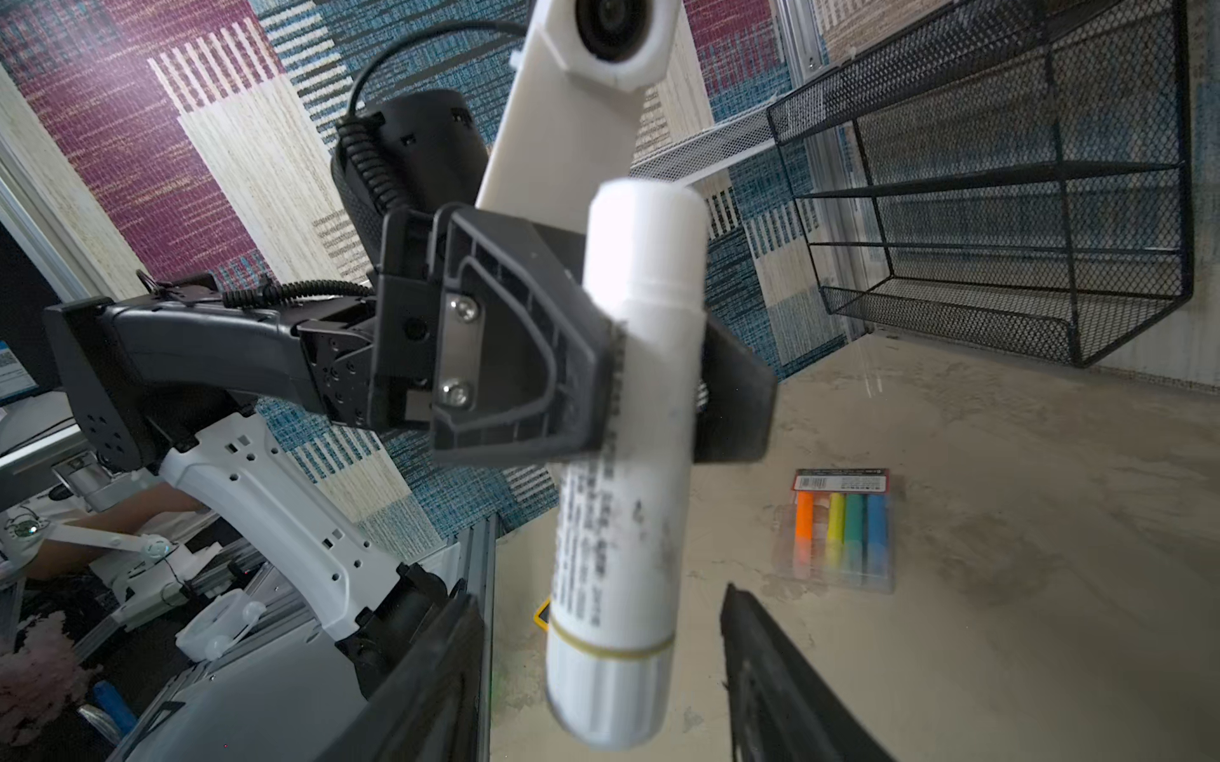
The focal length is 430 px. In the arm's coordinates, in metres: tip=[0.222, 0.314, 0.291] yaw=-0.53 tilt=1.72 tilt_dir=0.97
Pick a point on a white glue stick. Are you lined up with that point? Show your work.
White glue stick: at (624, 493)
Where the gripper would land if lowered vertically: (598, 620)
Offset right in the image ≈ 0.018 m
Offset up in the image ≈ -0.010 m (measured in the arm's xy plane; from this camera angle, the point appears above the landing spot)
Image right, in the arm's axes = (cos(yaw), sin(yaw)) = (cos(-0.53), sin(-0.53)) = (0.863, -0.506)
Image up, in the arm's axes = (-sin(yaw), cos(yaw)) = (0.506, 0.863)
Move = offset right * image right + offset up * image up = 0.018 * (0.863, -0.506) + (-0.010) * (0.506, 0.863) = (0.010, -0.018) m
Target = tip + move = (0.222, 0.314) + (0.010, -0.018) = (0.232, 0.296) m
Length of the move = sqrt(0.010^2 + (-0.018)^2) = 0.021 m
Lined up (within 0.02 m)? 0.021 >= 0.02, so no
